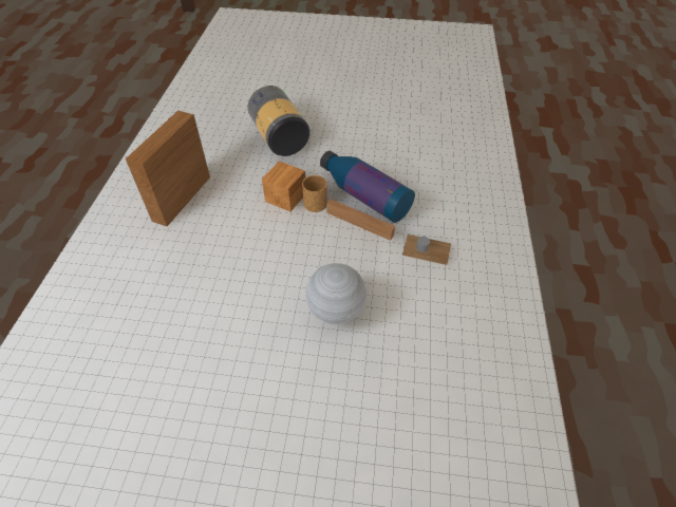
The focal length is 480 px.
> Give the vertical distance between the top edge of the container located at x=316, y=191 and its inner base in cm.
Approximately 4.1 centimetres
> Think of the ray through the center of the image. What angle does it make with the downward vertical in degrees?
Approximately 40°
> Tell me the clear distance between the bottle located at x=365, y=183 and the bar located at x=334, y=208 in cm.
Approximately 0.9 centimetres
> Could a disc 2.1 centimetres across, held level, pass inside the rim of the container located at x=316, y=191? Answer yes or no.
Yes
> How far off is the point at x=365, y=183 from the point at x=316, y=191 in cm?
Approximately 7.4 centimetres
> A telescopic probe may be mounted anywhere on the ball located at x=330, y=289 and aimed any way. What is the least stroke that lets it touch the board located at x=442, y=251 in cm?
Approximately 9.7 centimetres
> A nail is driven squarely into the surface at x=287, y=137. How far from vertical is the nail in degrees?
Approximately 90°
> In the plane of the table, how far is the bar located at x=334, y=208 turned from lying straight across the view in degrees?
Approximately 31°
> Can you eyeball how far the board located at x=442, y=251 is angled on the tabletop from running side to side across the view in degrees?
Approximately 16°
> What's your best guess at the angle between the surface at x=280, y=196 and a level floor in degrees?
Approximately 90°
